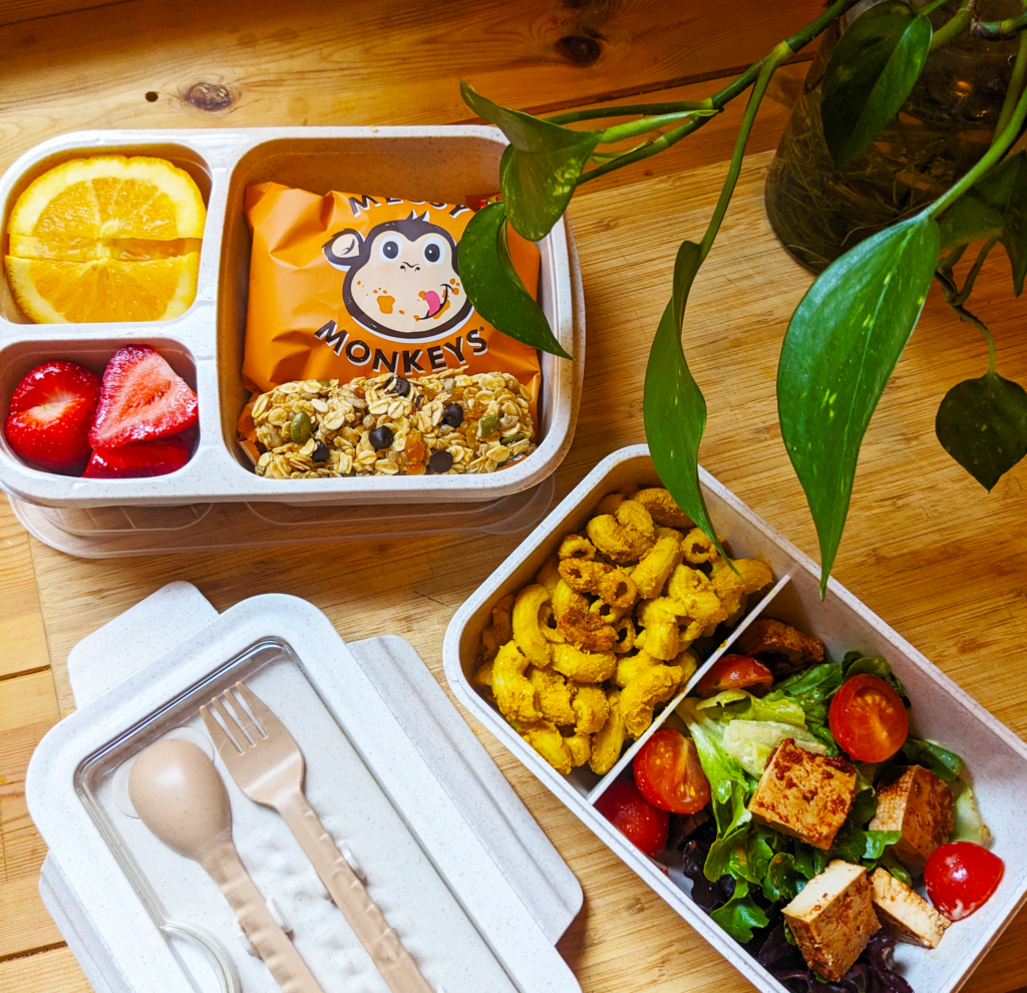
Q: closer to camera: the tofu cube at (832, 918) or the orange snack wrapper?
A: The tofu cube.
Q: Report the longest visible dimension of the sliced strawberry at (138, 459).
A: 3.5 centimeters.
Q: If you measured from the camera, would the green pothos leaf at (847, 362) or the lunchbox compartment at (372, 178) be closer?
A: The green pothos leaf.
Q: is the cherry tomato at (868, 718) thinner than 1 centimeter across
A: No.
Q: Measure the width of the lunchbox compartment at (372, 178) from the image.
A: 11.9 centimeters.
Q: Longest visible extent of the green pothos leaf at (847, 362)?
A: 8.1 centimeters.
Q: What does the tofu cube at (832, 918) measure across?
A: 2.9 centimeters.
